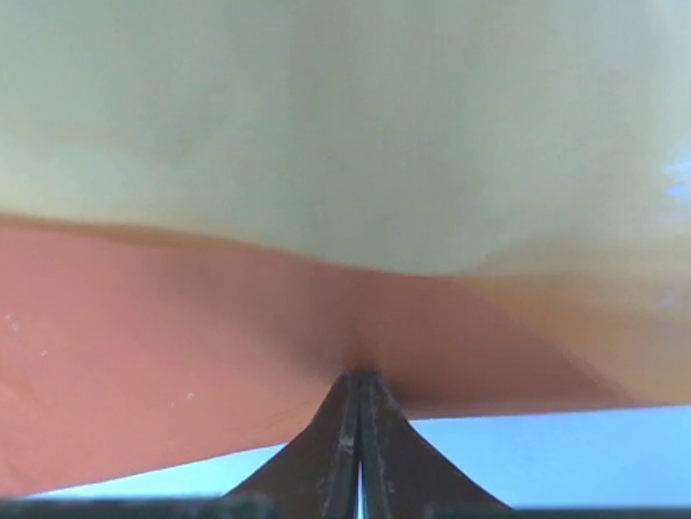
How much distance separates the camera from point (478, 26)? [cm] The camera is 8.5 centimetres from point (478, 26).
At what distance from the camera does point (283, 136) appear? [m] Around 0.104 metres.
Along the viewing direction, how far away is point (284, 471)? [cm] Somewhere near 8.6 centimetres.
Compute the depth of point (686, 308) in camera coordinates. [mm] About 108 millimetres from the camera.
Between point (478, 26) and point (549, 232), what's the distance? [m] Around 0.036 metres, point to point.
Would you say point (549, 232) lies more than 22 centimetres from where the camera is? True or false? false
